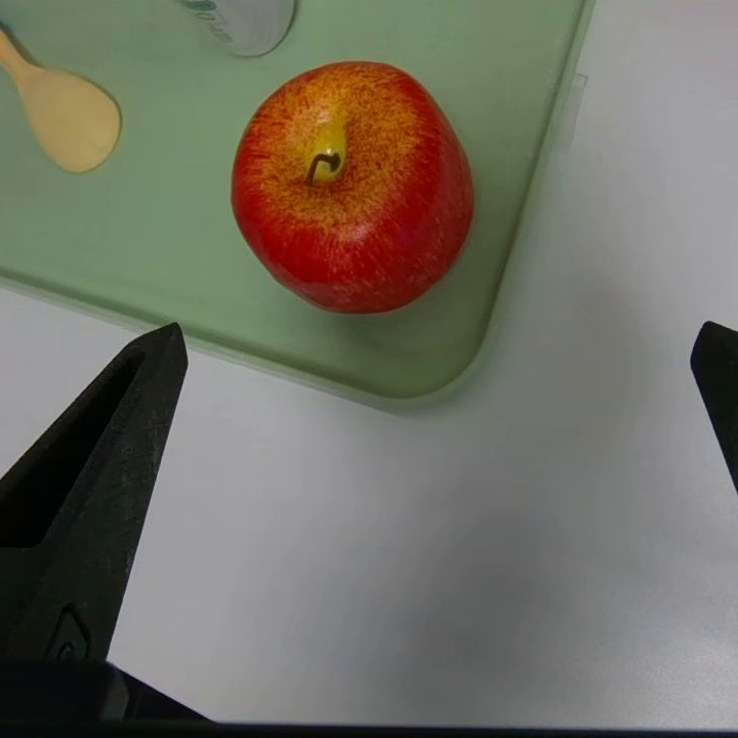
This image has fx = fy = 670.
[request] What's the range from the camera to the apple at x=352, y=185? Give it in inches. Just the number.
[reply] 7.6
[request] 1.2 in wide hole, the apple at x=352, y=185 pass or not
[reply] No
